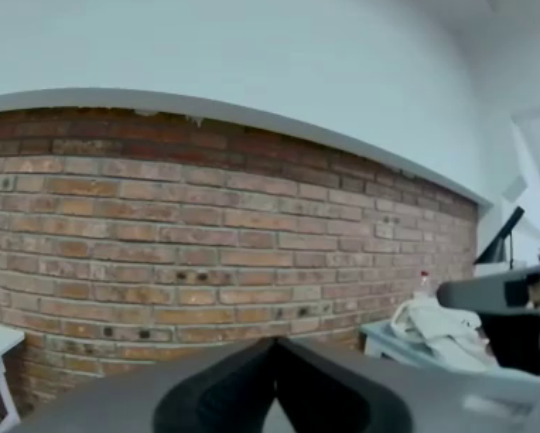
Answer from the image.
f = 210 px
* **the spot at pixel (205, 94) camera range:** 49.0 cm
* **excess range of the spot at pixel (327, 293) relative to the spot at pixel (132, 323):** 22.1 cm
* **distant one of the spot at pixel (438, 256), the spot at pixel (378, 170):** the spot at pixel (438, 256)
* **real distance the spot at pixel (438, 256) to the spot at pixel (378, 170):** 65.5 cm
